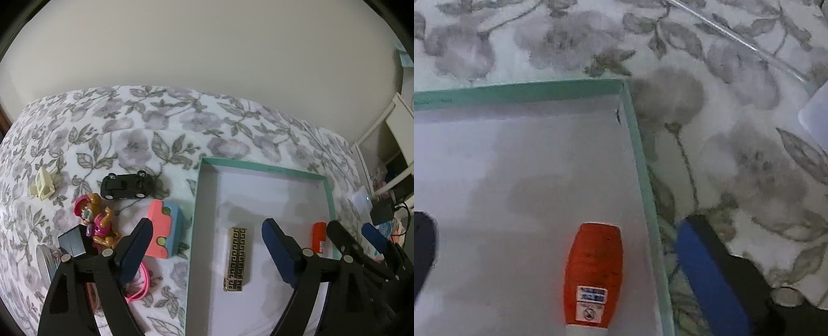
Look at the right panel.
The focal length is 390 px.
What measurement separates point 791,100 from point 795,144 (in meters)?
0.04

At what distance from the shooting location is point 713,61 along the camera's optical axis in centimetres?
27.6

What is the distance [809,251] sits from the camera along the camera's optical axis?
0.736ft

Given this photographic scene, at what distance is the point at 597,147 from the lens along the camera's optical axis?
0.761 ft

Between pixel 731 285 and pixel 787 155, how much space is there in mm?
193

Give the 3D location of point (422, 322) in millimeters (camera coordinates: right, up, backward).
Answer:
(-98, -85, -174)

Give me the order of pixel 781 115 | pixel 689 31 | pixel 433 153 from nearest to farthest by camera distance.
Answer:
pixel 433 153, pixel 781 115, pixel 689 31

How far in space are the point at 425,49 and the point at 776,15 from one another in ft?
0.97

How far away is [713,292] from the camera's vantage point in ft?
0.29

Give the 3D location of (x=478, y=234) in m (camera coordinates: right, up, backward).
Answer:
(-0.075, -0.037, -0.200)

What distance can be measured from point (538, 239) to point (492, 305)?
0.142 feet

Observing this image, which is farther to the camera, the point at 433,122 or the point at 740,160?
the point at 740,160

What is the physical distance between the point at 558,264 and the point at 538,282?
0.01 metres

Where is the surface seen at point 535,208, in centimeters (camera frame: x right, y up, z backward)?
(-4.6, -2.3, -21.1)

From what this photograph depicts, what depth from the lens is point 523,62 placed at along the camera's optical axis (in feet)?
0.83

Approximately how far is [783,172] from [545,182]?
0.15 m

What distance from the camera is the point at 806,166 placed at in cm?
24.9

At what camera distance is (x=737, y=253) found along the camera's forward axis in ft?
0.72

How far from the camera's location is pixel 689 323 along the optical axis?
0.652ft

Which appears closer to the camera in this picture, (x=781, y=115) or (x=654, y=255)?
(x=654, y=255)

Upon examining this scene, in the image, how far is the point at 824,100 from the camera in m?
0.24

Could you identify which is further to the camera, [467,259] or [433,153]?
[433,153]

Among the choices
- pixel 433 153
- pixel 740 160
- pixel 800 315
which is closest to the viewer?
pixel 800 315
